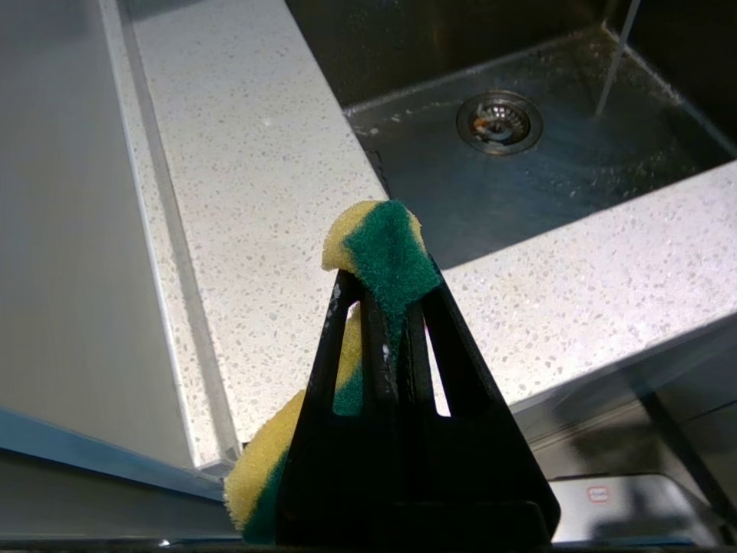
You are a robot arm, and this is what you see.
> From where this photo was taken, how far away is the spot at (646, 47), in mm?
721
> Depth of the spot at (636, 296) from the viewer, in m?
0.320
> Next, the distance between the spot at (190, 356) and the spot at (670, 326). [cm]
29.0
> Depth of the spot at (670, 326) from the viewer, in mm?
312
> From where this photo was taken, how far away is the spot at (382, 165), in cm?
65.6
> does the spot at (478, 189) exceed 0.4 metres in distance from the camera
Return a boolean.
True
